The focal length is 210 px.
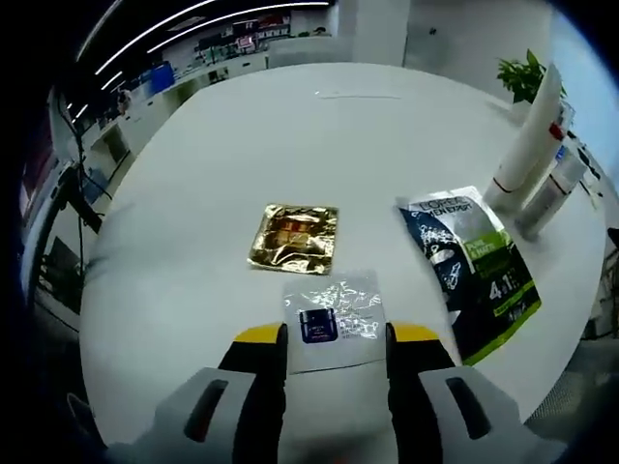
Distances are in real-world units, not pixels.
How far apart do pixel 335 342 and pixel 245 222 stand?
124 millimetres

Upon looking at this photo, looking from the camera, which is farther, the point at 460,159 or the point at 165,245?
the point at 460,159

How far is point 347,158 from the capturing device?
0.729 feet

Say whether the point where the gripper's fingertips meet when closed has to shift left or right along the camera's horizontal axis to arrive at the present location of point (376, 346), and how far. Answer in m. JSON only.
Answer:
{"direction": "right", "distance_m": 0.033}

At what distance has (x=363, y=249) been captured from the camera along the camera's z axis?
15.7cm

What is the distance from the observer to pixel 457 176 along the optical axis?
212mm

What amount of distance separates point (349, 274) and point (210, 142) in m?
0.297

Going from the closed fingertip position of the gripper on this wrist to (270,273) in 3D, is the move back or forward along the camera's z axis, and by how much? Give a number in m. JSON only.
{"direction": "forward", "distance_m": 0.021}

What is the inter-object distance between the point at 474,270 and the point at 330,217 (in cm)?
13.3

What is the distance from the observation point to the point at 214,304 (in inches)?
5.12

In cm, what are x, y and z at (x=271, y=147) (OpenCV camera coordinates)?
(-7.5, -11.6, 23.9)

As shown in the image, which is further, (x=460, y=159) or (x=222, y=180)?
(x=460, y=159)

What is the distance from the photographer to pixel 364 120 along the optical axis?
283 millimetres

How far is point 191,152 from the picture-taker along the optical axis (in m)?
0.252

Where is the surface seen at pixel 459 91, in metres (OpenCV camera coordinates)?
(0.554, -0.621, 0.565)

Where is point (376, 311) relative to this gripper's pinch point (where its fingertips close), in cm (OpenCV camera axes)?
(3.4, 0.0, 0.5)

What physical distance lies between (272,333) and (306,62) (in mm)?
1152

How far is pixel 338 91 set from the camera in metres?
0.376

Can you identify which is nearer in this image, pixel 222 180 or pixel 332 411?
pixel 332 411

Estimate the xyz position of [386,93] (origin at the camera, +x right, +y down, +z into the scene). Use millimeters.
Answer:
(135, -343, 385)

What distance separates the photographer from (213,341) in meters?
0.114

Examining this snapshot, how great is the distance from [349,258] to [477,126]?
1.525ft

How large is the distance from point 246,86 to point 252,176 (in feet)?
1.667

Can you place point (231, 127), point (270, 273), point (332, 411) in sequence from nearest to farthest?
point (332, 411), point (270, 273), point (231, 127)

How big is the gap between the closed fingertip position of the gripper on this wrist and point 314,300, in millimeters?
15

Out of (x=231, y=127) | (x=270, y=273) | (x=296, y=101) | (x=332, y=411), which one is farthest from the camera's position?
(x=296, y=101)

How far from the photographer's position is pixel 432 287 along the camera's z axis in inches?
5.43
